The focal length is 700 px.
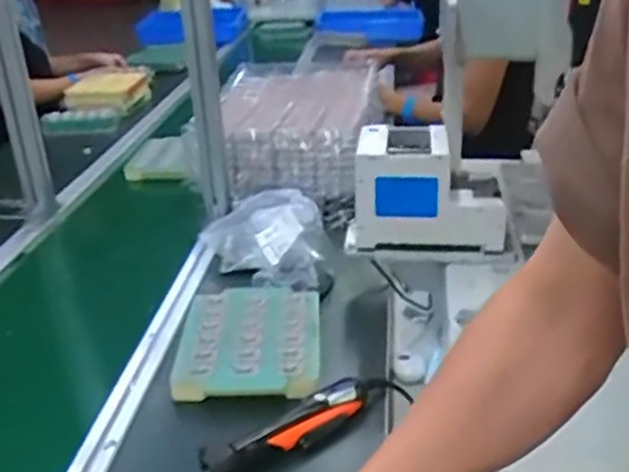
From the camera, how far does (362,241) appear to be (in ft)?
3.22

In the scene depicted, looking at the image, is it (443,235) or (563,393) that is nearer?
(563,393)

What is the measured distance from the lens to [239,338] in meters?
0.90

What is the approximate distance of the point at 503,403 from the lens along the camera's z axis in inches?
17.62

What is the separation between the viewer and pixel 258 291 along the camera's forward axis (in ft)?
3.25

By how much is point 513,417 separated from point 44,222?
1.06m

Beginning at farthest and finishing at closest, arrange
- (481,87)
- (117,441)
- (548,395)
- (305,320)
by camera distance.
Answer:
1. (481,87)
2. (305,320)
3. (117,441)
4. (548,395)

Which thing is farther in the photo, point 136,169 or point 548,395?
point 136,169

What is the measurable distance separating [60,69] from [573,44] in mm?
1621

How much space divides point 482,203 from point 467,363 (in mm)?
527

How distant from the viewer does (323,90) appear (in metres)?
1.60

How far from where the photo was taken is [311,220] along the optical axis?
3.545ft

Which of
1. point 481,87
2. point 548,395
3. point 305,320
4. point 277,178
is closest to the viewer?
point 548,395

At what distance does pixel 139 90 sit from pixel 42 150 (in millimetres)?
368

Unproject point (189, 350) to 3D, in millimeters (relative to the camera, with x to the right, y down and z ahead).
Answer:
(-158, 145, 888)

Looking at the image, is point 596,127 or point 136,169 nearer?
point 596,127

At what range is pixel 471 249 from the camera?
3.137 feet

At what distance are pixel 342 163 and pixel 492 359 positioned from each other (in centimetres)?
90.4

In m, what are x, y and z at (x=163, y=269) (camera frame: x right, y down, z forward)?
(-0.320, 0.071, 1.487)

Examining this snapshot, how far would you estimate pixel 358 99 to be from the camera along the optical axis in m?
1.68

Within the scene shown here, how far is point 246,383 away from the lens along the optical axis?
0.84 meters

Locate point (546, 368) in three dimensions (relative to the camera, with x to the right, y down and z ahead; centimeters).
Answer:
(14.7, 8.4, 44.5)

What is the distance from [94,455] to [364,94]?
1162 millimetres
